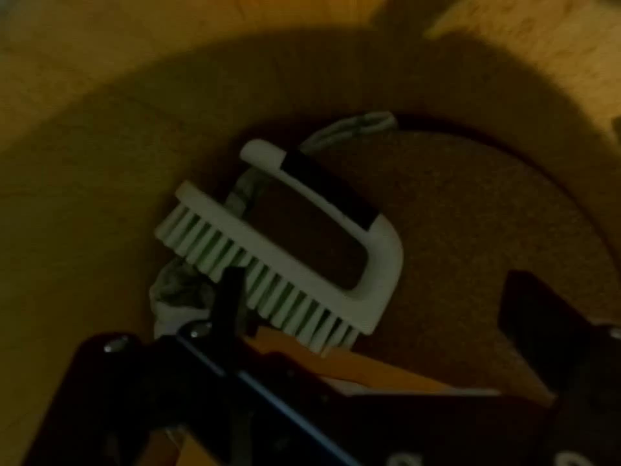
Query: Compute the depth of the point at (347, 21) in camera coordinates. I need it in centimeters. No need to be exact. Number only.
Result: 15
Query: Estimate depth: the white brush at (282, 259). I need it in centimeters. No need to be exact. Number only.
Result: 19
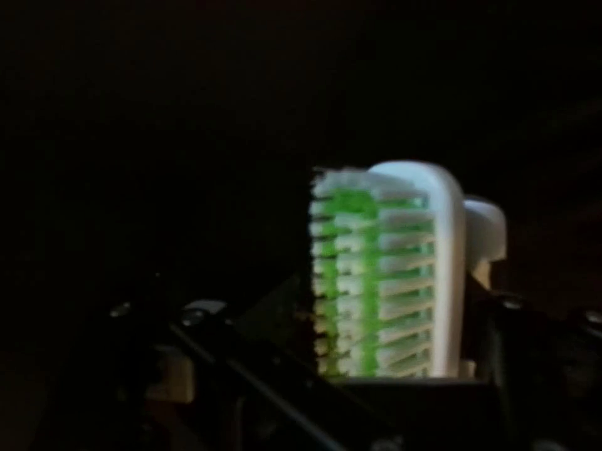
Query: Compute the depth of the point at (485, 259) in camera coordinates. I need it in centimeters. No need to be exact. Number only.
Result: 16
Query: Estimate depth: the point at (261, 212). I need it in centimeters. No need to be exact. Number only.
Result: 15
